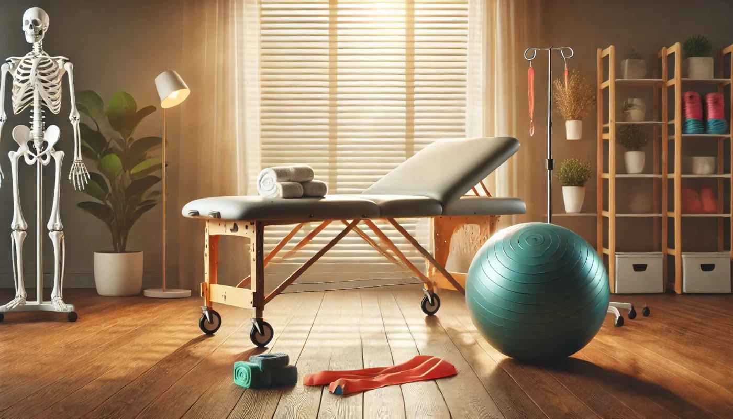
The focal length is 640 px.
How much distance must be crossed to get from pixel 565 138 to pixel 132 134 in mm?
2680

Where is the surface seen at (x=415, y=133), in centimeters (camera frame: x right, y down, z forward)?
(31, -47, 399)

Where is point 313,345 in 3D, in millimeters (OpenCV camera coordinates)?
(-199, 510, 2395)

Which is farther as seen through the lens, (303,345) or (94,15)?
(94,15)

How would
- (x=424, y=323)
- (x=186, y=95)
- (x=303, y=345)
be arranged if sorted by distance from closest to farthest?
(x=303, y=345), (x=424, y=323), (x=186, y=95)

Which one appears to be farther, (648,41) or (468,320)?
(648,41)

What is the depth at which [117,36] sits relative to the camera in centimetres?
395

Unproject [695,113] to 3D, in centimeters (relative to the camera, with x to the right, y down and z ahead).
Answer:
(193, -56, 375)

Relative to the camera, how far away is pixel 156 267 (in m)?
3.98

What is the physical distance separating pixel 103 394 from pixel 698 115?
350cm

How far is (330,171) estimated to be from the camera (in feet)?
13.0

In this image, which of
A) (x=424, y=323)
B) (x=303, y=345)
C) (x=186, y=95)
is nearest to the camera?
(x=303, y=345)

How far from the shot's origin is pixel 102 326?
9.09 feet

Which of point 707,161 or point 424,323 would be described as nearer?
point 424,323

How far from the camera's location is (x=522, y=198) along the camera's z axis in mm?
3867

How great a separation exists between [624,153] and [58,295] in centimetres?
322

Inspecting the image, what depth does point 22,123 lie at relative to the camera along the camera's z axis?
3953 millimetres

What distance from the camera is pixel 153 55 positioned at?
397 cm

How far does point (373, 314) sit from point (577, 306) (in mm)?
1312

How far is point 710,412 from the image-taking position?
162cm

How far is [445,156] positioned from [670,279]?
1994 mm

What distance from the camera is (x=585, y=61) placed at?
4023 mm

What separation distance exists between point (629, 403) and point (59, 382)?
5.30ft
